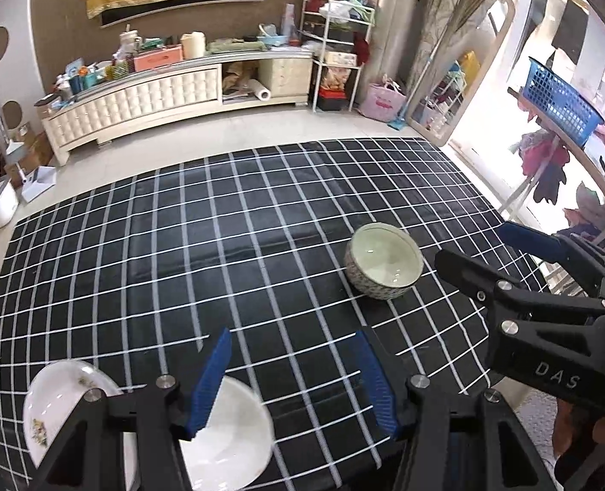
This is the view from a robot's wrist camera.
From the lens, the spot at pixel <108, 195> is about 40.4 centimetres away.
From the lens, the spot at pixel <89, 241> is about 33.6 centimetres away.
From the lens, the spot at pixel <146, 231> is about 36.4 centimetres away.
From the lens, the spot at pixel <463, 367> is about 29.3 centimetres away.
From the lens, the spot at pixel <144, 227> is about 36.9 centimetres away.
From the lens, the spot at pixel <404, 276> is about 34.3 centimetres away.
